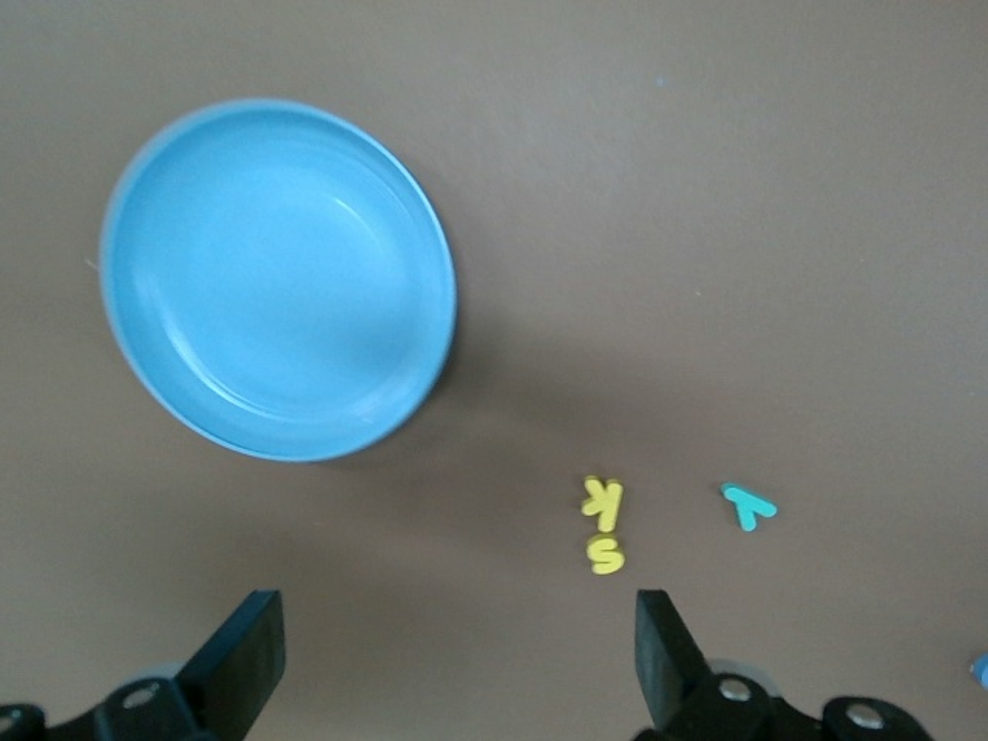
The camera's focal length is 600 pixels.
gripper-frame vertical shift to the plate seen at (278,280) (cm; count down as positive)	-10
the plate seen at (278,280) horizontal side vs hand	left
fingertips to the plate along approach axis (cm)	20
